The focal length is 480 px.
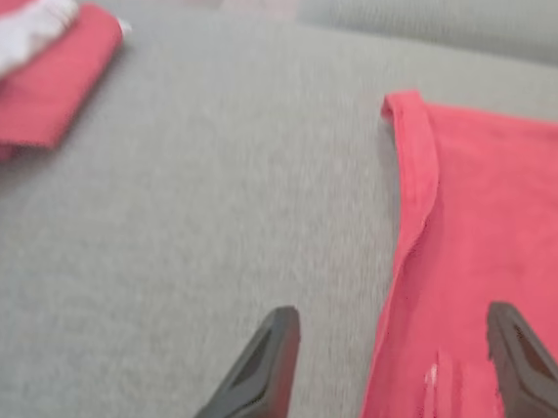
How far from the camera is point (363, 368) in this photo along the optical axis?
0.17 metres

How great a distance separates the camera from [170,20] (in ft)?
1.28

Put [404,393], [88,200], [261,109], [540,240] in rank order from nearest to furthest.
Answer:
[404,393]
[540,240]
[88,200]
[261,109]

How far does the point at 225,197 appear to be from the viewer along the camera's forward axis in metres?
0.23

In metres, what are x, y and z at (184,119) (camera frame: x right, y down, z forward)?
(-0.048, -0.047, 0.282)

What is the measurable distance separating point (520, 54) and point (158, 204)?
479 millimetres

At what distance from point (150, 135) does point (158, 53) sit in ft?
0.32

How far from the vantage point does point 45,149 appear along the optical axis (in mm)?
261

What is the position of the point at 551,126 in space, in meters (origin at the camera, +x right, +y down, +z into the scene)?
(0.159, -0.051, 0.264)

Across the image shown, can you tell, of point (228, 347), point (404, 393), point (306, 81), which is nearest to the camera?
point (404, 393)

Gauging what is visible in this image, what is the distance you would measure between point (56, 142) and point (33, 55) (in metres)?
0.06

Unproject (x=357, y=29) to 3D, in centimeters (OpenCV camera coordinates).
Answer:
(8.9, -20.0, 55.9)

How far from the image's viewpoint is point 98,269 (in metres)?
0.20

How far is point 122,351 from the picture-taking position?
0.18 meters

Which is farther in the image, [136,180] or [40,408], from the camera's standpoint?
[136,180]

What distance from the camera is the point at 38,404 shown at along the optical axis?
16.6 centimetres

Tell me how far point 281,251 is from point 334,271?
0.03 m

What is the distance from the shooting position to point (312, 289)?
0.636 feet

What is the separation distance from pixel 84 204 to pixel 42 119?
0.180 feet

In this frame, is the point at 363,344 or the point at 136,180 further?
the point at 136,180

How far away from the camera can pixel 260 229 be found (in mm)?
218

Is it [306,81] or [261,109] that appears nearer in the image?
[261,109]

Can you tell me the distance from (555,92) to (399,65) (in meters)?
0.12
